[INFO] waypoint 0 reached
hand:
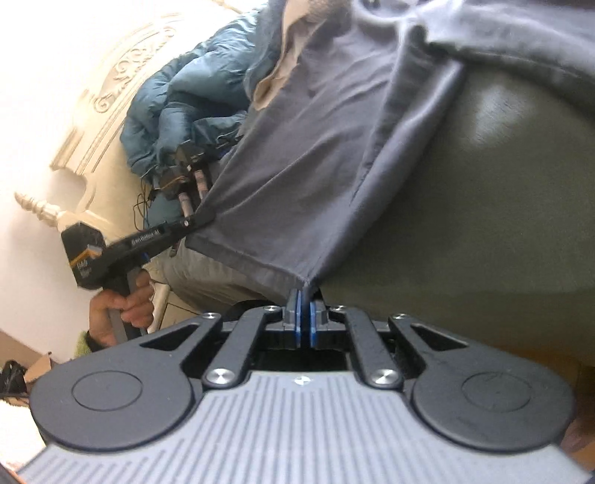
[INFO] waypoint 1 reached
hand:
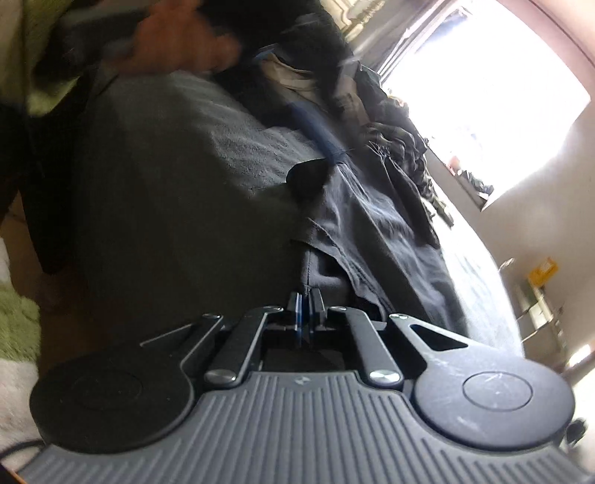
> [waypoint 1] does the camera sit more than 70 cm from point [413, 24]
Yes.
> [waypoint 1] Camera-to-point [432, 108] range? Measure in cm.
Approx. 241.6 cm.
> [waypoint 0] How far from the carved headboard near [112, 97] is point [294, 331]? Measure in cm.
Approx. 149.7 cm.
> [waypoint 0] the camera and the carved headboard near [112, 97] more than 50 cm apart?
Yes.
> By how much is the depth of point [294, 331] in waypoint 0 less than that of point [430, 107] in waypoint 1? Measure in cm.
232.3 cm.
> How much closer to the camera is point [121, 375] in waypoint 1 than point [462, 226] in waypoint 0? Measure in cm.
7.7 cm.
